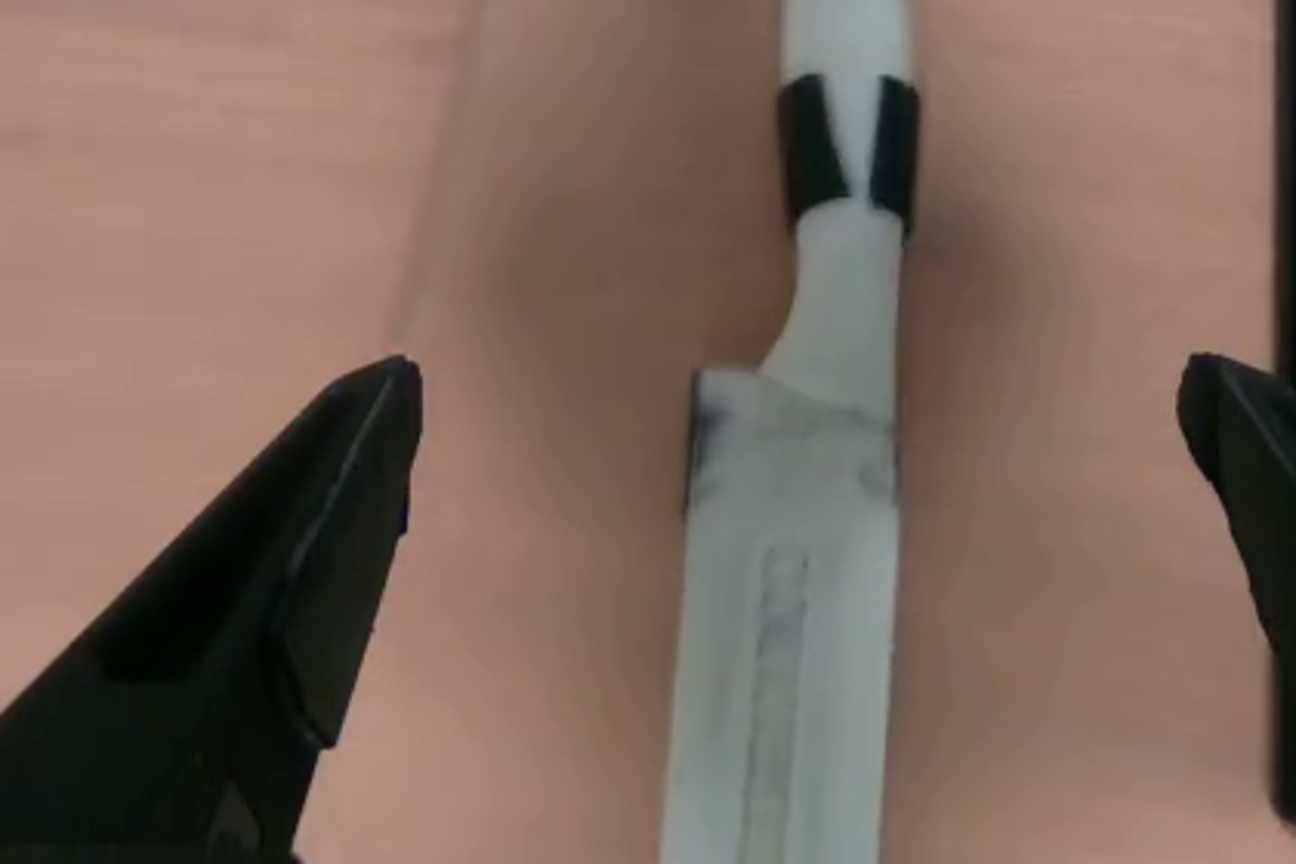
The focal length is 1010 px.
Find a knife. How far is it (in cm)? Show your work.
Position in the image: (794, 658)
Edges: (692, 416), (892, 429)
Apparent size = sqrt((892 - 692)^2 + (429 - 416)^2) = 200 px
True size ≈ 4.4 cm
Distance = focal length * true size / apparent size = 1010 * 4.4 / 200 = 22.2 cm
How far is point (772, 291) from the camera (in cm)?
24.6
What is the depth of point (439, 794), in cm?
21.0
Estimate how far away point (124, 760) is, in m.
0.067
